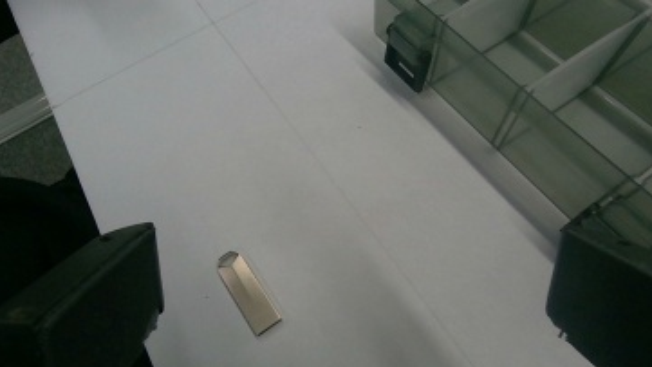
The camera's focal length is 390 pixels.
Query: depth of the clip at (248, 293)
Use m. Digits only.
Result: 0.170
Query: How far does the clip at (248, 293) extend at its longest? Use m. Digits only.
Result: 0.040
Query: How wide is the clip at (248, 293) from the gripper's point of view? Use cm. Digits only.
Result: 1.4
